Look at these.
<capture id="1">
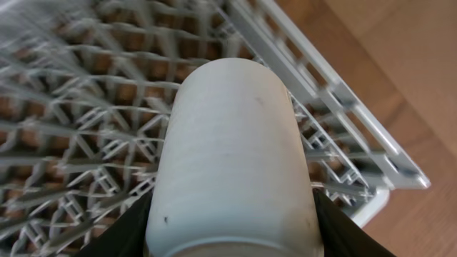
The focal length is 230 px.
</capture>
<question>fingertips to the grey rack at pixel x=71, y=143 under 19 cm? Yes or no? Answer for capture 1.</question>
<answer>No.</answer>
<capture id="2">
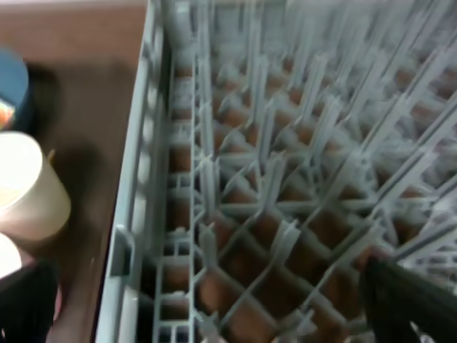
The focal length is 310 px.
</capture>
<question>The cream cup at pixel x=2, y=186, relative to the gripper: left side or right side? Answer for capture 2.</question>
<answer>Left.</answer>
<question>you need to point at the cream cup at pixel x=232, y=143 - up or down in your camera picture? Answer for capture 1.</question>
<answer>Up.</answer>
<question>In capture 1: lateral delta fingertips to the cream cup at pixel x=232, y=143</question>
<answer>Right: 0.2 cm.</answer>
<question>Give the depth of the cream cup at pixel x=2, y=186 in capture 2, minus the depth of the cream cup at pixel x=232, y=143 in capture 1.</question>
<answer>15.5 cm.</answer>
